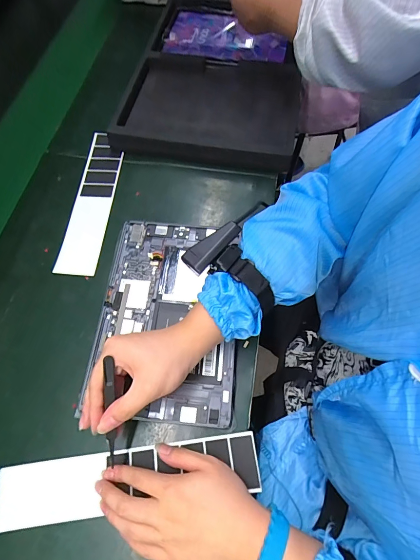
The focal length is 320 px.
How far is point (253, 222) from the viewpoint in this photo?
1.204 ft

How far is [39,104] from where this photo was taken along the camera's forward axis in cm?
58.4

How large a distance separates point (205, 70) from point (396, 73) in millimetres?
363

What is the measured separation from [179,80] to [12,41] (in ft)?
3.67

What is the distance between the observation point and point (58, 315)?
413mm

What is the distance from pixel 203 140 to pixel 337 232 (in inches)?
10.47

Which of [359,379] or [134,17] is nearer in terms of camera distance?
[359,379]

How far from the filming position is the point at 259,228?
1.153 feet

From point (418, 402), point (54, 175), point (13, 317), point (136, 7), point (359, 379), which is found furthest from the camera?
point (136, 7)

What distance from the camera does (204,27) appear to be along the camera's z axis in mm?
623

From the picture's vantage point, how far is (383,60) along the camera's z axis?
12.57 inches

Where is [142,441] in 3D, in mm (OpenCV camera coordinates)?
(-75, 179, 352)

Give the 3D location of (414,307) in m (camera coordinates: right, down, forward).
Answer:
(0.149, 0.020, 0.232)

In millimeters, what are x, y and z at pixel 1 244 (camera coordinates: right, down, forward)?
(-300, -51, 458)

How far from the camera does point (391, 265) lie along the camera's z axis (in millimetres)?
264

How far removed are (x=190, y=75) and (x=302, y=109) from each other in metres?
0.42

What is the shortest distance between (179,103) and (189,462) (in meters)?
0.55

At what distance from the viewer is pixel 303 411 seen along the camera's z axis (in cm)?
49.2

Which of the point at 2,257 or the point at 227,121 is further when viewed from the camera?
the point at 227,121

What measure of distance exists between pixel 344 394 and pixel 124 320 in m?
0.26

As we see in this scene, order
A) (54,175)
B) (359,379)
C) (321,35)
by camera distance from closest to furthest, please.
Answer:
(359,379) < (321,35) < (54,175)

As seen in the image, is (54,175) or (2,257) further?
(54,175)

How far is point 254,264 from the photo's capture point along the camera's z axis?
0.34m
